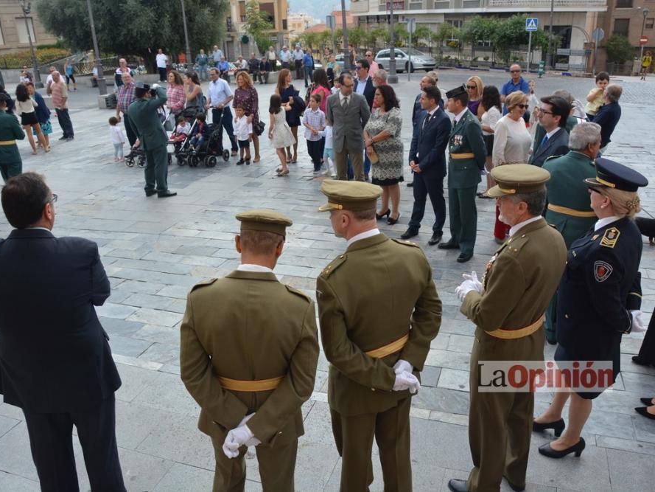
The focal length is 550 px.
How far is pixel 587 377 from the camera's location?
3046mm

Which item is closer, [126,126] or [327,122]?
[327,122]

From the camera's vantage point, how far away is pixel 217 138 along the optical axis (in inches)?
439

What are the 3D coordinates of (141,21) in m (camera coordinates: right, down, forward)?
(-9.42, -11.42, 28.03)

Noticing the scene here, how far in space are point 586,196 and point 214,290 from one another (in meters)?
3.12

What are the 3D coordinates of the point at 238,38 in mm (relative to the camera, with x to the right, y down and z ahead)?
(-8864, -20621, 54743)

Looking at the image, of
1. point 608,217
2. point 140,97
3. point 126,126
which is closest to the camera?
point 608,217

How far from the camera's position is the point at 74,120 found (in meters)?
18.0

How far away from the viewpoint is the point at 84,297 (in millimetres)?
2626

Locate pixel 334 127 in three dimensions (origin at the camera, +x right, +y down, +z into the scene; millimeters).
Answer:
(111, -1755, 8148)

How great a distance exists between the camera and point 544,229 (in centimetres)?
270

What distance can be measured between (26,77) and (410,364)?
2246 centimetres

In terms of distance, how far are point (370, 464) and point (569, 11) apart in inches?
1746

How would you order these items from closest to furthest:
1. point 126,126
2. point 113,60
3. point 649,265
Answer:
point 649,265 < point 126,126 < point 113,60

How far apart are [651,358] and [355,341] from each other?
289cm

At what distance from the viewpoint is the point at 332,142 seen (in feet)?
28.7

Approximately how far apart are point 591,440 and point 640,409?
0.52 m

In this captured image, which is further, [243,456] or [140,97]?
[140,97]

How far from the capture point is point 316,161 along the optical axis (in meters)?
10.4

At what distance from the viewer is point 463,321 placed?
4954 mm

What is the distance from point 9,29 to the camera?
125 ft

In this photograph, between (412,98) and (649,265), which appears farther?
(412,98)

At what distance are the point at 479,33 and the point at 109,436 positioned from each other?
40.2 metres
